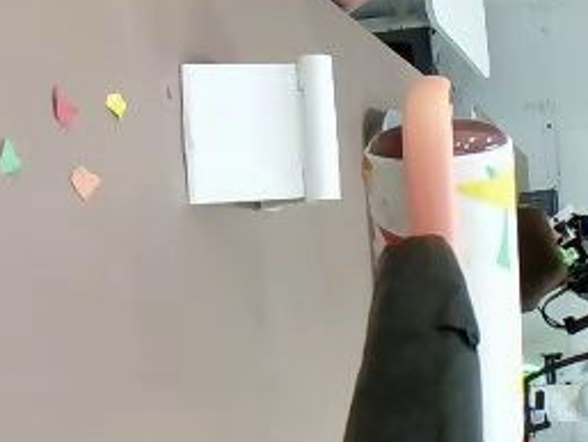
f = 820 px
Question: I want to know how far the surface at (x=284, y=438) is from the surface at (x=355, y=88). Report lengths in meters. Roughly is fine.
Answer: 0.45 m

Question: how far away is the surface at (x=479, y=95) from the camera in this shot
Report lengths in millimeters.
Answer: 4200 mm

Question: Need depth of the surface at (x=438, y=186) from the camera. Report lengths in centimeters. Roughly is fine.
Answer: 17 cm

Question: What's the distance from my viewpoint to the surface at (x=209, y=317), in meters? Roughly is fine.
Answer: 0.61 m

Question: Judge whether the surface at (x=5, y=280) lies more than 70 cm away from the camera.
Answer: no

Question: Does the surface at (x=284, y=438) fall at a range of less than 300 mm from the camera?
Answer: no

